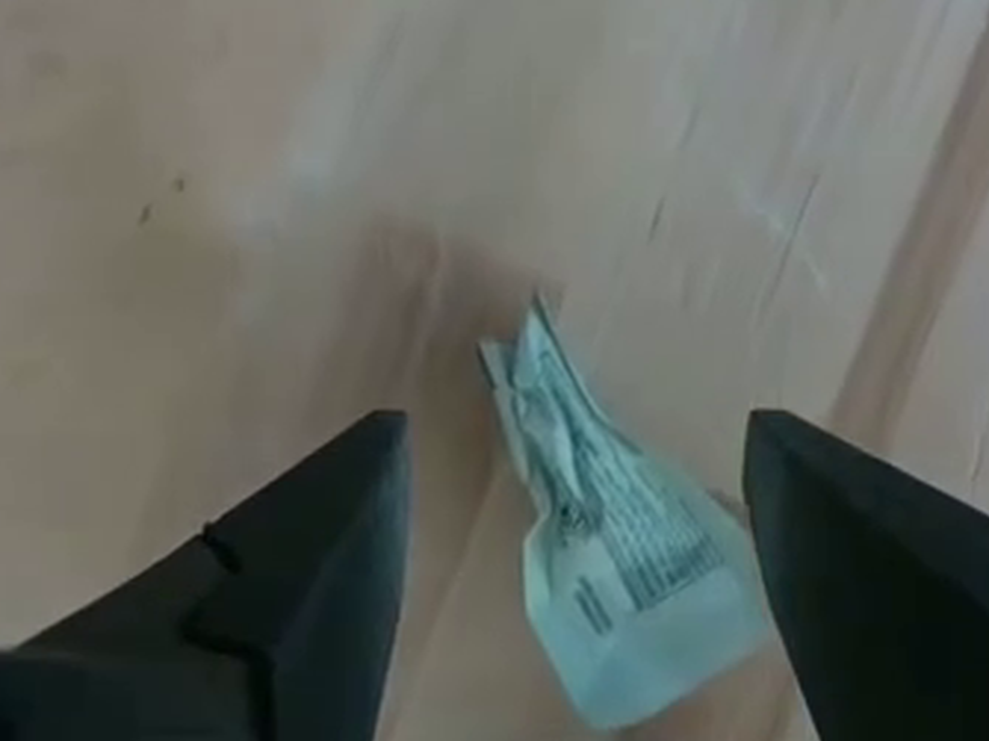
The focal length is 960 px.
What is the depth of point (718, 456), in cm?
14.0
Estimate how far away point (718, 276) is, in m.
0.139
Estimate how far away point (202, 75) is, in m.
0.132
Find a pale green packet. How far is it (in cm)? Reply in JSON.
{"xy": [648, 618], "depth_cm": 13.7}
